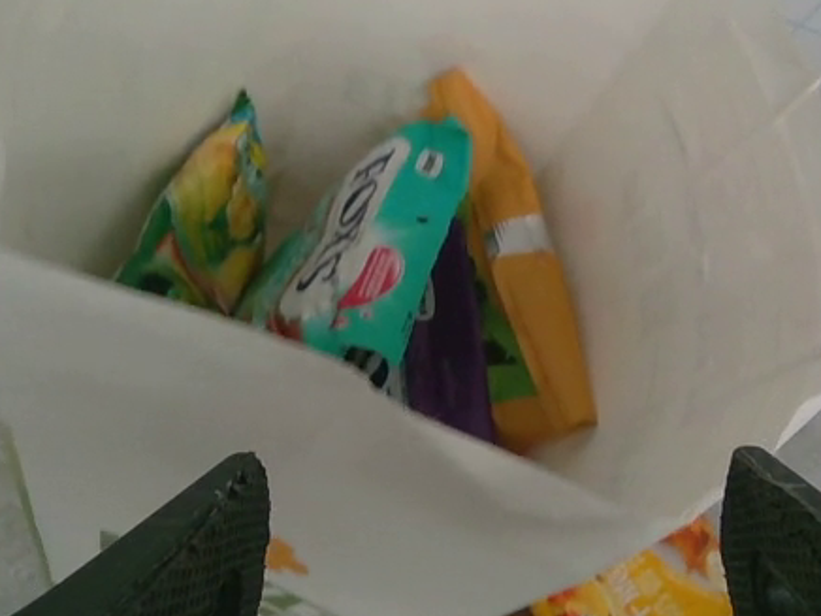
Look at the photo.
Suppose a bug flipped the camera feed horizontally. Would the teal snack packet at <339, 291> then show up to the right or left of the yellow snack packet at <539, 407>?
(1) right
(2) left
1
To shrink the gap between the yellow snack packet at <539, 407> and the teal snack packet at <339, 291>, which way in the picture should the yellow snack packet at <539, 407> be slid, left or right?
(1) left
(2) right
1
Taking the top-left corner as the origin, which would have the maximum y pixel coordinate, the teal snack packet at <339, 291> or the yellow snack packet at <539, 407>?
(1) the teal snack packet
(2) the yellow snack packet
2
